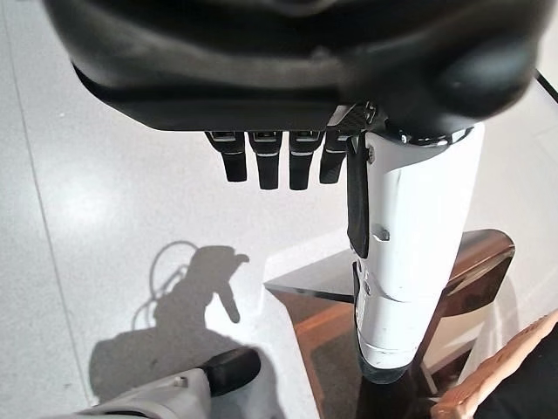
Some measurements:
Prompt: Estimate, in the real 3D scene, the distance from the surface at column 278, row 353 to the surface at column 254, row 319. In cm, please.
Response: 8.1 centimeters

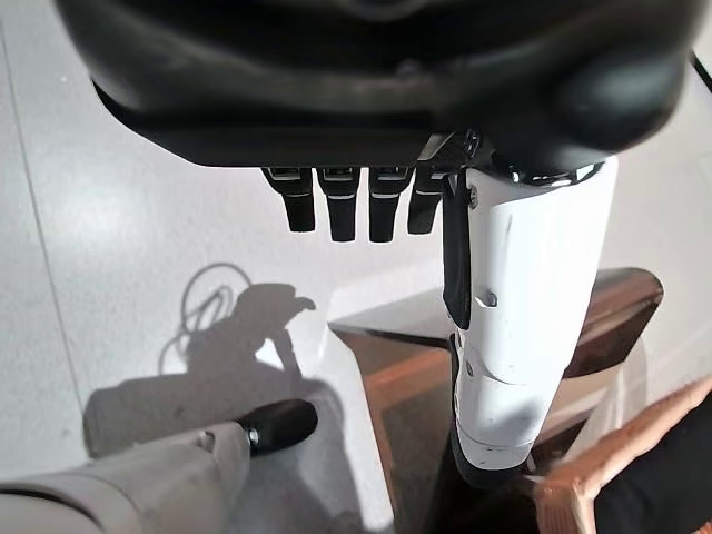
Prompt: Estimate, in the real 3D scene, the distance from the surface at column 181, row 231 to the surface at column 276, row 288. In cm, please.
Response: 17.4 centimeters

